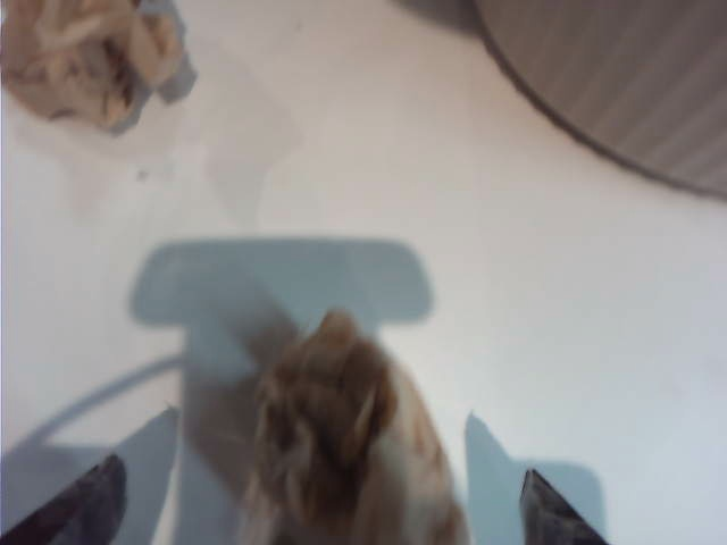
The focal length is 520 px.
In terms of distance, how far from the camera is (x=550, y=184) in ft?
0.524

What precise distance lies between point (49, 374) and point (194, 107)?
89mm

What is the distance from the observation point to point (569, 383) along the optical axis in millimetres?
143

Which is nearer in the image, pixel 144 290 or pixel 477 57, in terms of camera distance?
pixel 144 290

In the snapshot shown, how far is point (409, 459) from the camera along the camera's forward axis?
10.2 cm

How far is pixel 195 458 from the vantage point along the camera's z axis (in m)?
0.135

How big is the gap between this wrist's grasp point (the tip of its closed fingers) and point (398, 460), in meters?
0.015

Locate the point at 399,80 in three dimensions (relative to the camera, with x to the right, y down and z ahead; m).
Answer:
(0.010, -0.062, 0.169)

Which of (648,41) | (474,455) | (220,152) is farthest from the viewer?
(220,152)

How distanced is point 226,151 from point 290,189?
0.024 m

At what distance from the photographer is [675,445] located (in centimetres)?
13.9

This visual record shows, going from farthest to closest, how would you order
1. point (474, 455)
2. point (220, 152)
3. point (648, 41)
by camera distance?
point (220, 152) > point (474, 455) > point (648, 41)

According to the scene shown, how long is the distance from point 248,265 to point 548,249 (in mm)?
89

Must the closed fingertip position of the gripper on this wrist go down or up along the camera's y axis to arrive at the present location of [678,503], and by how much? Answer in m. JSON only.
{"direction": "down", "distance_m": 0.024}

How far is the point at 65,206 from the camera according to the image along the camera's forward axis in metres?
0.154

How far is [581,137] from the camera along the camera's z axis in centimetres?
16.4

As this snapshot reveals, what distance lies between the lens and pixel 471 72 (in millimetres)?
170

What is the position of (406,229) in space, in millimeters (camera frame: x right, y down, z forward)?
(11, -12, 154)

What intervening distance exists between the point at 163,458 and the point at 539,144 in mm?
142

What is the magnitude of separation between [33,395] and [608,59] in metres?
0.172

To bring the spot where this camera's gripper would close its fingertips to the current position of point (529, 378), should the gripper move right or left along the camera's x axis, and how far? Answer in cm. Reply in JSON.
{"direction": "right", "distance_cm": 5.3}

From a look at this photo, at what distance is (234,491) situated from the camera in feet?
0.437

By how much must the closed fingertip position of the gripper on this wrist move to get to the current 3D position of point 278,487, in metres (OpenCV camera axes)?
(-0.011, 0.010, 0.016)

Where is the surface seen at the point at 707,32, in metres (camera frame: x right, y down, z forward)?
(0.069, -0.049, 0.106)

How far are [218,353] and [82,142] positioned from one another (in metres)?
0.080

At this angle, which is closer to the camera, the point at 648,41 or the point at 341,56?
the point at 648,41
